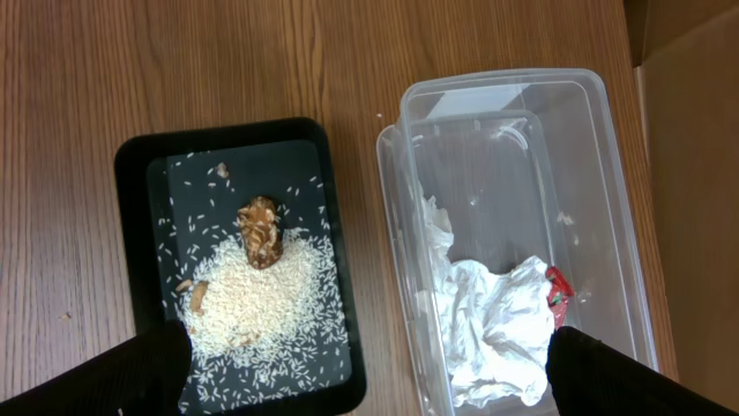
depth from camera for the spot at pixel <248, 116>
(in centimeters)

roughly 38.2 cm

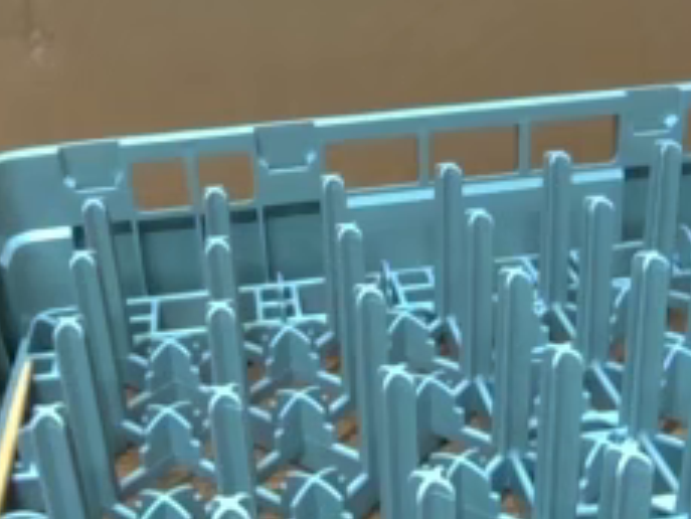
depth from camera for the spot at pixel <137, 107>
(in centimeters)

roughly 60.0 cm

